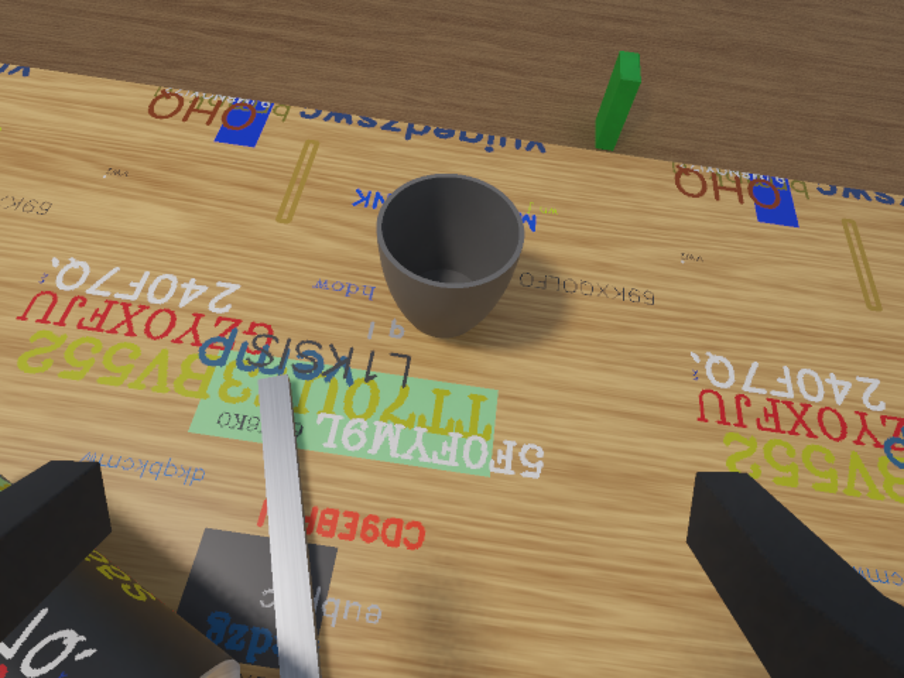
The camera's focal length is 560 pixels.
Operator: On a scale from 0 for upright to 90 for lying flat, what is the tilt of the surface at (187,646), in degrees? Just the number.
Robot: 20
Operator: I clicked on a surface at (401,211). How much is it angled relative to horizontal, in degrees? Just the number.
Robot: 87
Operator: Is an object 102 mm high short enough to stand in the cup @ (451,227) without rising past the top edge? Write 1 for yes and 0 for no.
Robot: 0
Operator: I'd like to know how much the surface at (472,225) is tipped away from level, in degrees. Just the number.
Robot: 81
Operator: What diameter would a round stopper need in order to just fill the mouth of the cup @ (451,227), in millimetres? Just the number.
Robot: 51
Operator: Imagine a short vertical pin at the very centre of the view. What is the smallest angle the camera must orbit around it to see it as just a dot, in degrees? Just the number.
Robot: 30
